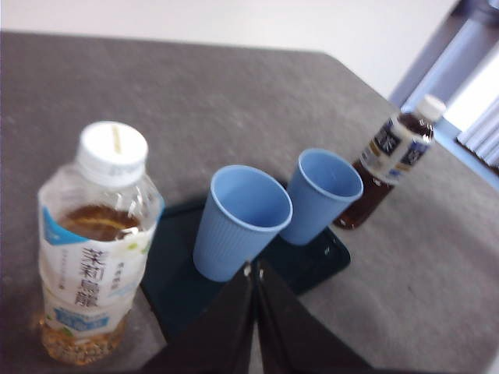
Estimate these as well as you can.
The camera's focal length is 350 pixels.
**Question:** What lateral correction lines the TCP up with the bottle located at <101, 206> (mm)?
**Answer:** Left: 78 millimetres

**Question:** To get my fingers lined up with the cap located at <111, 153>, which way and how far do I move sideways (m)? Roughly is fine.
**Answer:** Left: 0.07 metres

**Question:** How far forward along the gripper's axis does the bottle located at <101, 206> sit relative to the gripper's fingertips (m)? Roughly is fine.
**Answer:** Roughly 0.06 metres

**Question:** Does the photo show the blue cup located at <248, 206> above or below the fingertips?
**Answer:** Above

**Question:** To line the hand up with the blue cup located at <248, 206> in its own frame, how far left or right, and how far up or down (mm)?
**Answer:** Left: 9 millimetres, down: 84 millimetres

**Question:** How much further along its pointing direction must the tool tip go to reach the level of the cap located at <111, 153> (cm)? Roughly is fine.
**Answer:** Roughly 6 centimetres

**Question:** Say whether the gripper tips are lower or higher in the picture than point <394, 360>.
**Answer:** Higher

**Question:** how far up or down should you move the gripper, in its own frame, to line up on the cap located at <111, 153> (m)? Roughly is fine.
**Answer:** Up: 0.03 metres

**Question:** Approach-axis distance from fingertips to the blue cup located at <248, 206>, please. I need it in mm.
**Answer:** Roughly 249 millimetres

